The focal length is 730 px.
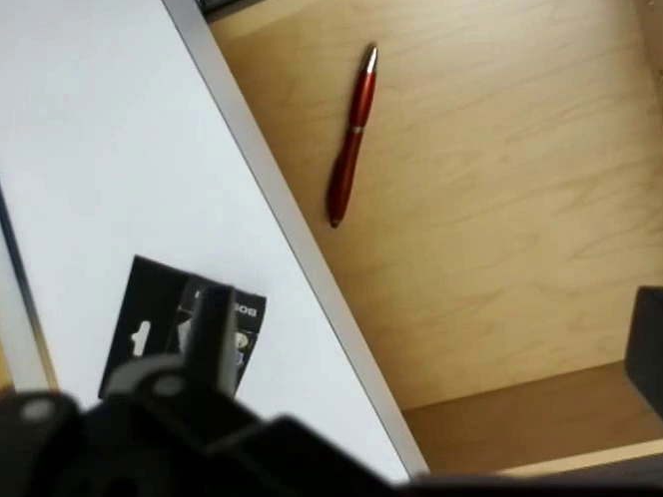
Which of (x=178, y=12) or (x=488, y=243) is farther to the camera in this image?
(x=488, y=243)

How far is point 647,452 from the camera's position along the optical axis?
0.524m

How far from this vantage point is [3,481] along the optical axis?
0.091 m

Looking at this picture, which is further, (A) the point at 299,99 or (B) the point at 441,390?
(B) the point at 441,390

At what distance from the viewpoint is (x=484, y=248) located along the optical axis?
53.0 cm

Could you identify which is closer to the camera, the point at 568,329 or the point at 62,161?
the point at 62,161

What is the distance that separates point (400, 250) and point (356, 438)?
156mm

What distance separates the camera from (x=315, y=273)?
388mm

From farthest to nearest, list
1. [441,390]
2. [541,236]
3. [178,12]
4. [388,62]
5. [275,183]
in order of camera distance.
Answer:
1. [441,390]
2. [541,236]
3. [388,62]
4. [275,183]
5. [178,12]

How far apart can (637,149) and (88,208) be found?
34.4cm

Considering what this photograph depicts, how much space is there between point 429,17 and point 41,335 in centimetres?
29.7

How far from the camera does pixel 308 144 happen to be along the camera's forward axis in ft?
1.632

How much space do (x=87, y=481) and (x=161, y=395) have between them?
1.7cm

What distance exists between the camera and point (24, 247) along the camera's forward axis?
0.375 meters

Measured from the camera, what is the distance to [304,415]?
16.66 inches

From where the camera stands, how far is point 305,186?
1.681 ft

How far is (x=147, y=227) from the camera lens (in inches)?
14.30

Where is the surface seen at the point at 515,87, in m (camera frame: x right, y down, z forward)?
(0.116, -0.102, 0.469)

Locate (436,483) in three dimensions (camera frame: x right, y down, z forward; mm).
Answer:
(14, 31, 97)

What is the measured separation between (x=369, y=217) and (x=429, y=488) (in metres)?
0.432

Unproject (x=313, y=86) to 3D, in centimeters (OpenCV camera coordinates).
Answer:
(-1.3, -10.7, 47.8)

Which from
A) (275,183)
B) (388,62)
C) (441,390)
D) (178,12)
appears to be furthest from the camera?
(441,390)

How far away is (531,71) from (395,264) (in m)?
0.166
